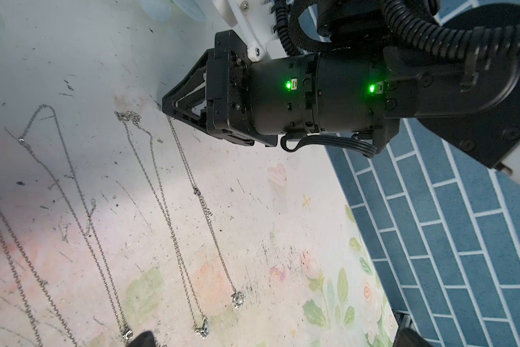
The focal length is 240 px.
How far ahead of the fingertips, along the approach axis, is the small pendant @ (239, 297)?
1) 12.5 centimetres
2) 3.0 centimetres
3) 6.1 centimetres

1) 12.5 centimetres

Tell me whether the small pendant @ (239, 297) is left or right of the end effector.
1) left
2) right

1) left

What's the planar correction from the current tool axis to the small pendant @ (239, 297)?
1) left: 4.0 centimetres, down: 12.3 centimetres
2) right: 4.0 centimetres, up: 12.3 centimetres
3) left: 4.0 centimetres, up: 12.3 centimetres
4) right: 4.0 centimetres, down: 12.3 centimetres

1) left: 4.0 centimetres, down: 12.3 centimetres

